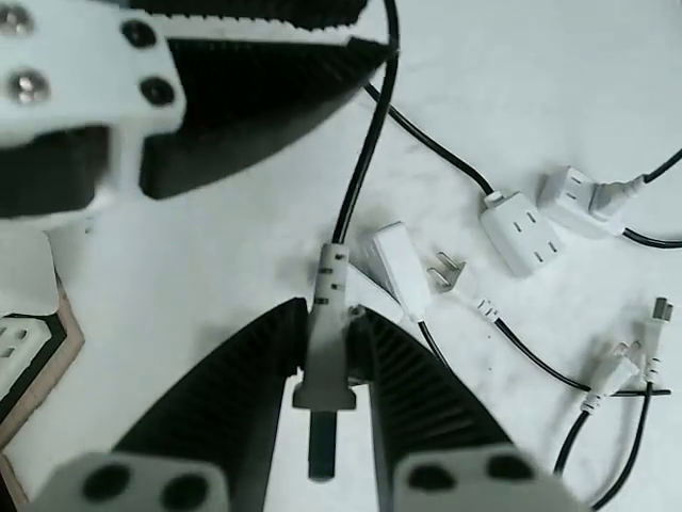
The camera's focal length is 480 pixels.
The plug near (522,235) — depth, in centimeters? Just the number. 28.9
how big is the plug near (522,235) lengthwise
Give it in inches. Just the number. 2.1
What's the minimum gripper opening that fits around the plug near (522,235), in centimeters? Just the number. 3.2
